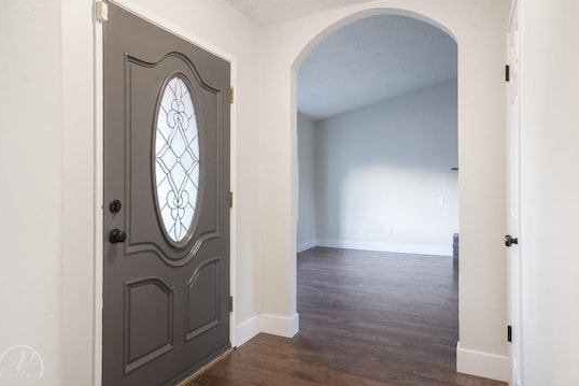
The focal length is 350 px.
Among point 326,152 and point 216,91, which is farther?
point 326,152

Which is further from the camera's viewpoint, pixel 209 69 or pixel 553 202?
pixel 209 69

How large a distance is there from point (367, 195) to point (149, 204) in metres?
5.69

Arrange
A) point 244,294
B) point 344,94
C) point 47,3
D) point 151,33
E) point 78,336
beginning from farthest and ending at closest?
point 344,94
point 244,294
point 151,33
point 78,336
point 47,3

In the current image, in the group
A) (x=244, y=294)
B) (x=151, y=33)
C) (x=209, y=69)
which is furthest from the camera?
(x=244, y=294)

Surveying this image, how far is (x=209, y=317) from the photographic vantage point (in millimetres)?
2386

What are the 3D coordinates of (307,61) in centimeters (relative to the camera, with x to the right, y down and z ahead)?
(22, -165, 447)

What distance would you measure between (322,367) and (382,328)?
90 centimetres

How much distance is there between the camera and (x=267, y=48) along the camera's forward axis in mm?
2997

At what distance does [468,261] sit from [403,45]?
9.97ft

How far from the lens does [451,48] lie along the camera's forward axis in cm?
481

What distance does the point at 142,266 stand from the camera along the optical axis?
1876mm

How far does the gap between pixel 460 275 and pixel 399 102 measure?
511cm

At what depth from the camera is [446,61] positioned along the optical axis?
5330 mm

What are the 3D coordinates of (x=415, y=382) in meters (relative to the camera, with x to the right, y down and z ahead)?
(0.78, 1.17, 2.20)

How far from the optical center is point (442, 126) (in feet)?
21.5

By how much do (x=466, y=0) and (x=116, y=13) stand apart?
2140mm

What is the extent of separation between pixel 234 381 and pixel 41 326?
5.06 feet

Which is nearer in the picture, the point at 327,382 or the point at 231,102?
the point at 327,382

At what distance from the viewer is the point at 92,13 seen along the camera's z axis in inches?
63.9

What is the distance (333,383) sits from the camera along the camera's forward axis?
2.17 metres

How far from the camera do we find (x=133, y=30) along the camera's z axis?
1.82 meters

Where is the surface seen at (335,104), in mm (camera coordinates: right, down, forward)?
(835, -1623, 6559)
